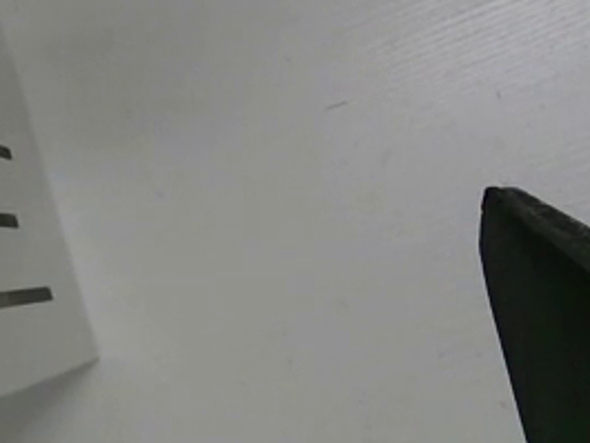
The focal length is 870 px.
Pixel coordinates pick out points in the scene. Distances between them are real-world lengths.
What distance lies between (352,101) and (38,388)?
0.193m

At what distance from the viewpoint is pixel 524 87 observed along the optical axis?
0.388 m

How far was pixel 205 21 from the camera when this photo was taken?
0.400 m

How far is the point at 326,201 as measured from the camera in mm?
394

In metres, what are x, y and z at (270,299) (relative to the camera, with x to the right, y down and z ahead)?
(-0.011, 0.034, 0.395)

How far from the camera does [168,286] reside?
0.398m

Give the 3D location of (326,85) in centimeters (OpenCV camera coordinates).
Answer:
(1.4, -6.2, 39.5)

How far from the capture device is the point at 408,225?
0.391 m

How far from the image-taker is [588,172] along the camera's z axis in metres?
0.385

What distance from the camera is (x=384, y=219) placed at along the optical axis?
392 mm

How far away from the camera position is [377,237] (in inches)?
15.42

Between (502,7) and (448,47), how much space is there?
30mm

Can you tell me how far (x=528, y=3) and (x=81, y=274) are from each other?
9.36 inches

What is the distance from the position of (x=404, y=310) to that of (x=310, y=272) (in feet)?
0.143

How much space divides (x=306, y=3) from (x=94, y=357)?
187mm

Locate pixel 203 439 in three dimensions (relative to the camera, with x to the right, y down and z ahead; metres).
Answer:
(-0.041, 0.095, 0.395)

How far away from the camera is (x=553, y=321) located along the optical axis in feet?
0.391
